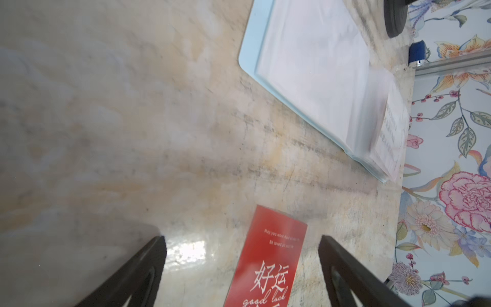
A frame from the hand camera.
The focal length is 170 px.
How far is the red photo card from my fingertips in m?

0.09 m

